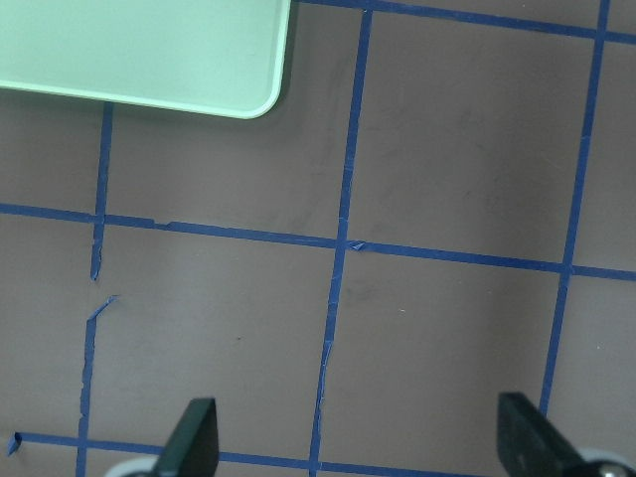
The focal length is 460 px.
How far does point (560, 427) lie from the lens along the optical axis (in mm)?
494

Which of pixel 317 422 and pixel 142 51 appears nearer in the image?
pixel 142 51

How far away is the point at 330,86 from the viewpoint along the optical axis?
17.89 inches

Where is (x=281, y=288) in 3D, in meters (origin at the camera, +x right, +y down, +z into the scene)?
(-0.039, 0.050, 0.472)

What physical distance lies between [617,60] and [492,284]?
0.843 feet

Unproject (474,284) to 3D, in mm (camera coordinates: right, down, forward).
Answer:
(160, 46, 477)

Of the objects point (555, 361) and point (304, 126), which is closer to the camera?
point (304, 126)

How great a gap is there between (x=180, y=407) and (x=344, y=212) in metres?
0.27

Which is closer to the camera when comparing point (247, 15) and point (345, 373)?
point (247, 15)

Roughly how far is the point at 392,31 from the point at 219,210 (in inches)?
9.64

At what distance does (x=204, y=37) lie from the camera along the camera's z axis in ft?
1.46

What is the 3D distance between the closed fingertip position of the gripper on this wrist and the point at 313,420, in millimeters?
352

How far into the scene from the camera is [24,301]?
0.47 m

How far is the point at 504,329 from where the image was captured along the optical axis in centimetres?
48.3

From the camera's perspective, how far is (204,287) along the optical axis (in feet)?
1.54

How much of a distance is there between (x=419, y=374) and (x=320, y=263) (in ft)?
0.52

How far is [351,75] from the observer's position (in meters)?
0.45

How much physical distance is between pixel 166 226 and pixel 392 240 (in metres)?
0.23

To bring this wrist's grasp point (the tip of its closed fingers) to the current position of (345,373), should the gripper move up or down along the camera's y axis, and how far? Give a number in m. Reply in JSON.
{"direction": "down", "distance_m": 0.081}

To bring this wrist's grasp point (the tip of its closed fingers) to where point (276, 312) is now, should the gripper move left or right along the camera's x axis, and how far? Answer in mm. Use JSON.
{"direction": "left", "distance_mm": 56}

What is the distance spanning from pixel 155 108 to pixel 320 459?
399 millimetres

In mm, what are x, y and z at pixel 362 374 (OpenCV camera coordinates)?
(45, 140, 483)

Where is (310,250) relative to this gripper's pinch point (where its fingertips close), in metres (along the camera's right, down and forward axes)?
(-0.021, -0.047, 0.309)

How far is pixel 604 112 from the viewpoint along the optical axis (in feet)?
1.52

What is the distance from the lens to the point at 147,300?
18.46 inches
